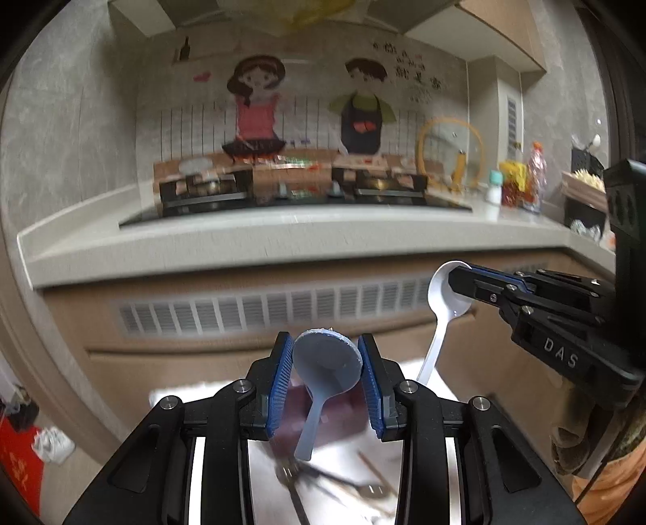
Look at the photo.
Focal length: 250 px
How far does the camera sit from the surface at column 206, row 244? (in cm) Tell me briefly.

28.8 cm, roughly.

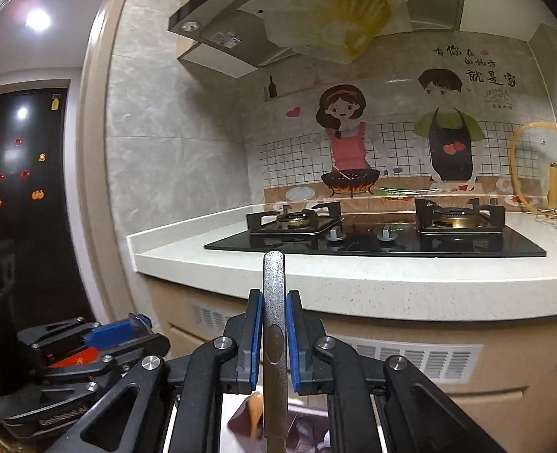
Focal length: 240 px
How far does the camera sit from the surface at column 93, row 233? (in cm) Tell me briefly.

47.6 cm, roughly.

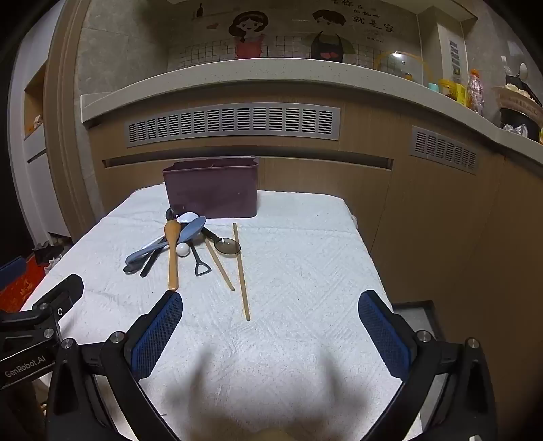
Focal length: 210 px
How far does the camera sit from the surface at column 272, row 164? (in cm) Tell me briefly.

49.2 cm, roughly.

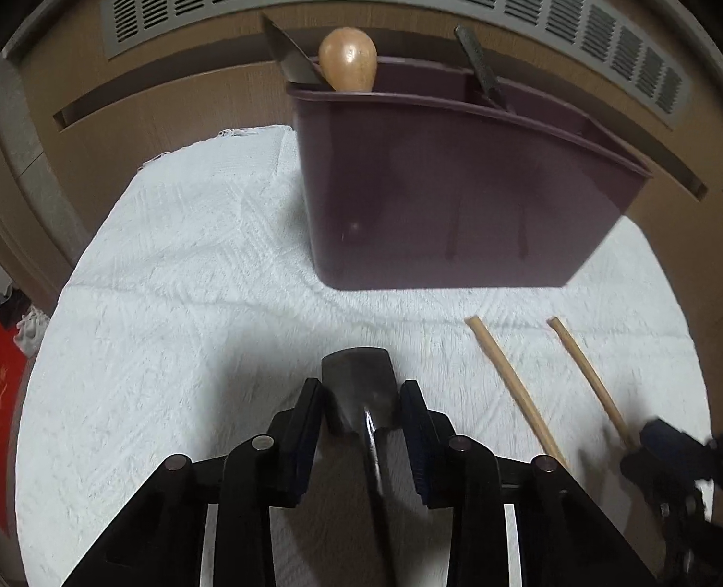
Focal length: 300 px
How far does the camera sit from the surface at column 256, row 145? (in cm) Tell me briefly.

23.2 cm, roughly.

